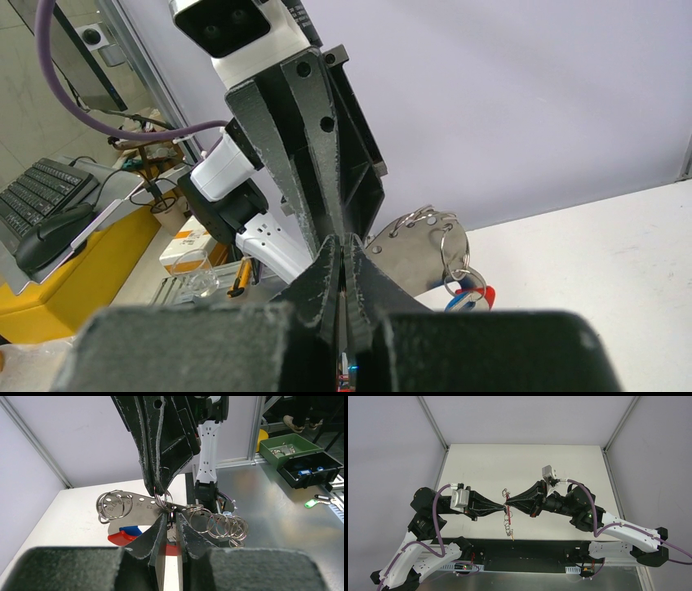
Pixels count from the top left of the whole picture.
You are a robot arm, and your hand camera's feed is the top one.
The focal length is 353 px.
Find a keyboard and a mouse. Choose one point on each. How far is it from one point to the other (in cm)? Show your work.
Keyboard: at (37, 192), depth ~ 58.4 cm
Mouse: at (49, 237), depth ~ 43.7 cm
Gap in the image plane ~ 15.7 cm
Depth gap = 58.4 - 43.7 = 14.7 cm
Straight-line distance = sqrt(gap in the image plane**2 + depth gap**2) = sqrt(15.7**2 + 14.7**2) = 21.5 cm
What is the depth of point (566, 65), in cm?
65.2
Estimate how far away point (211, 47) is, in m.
0.19
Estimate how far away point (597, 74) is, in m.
0.66
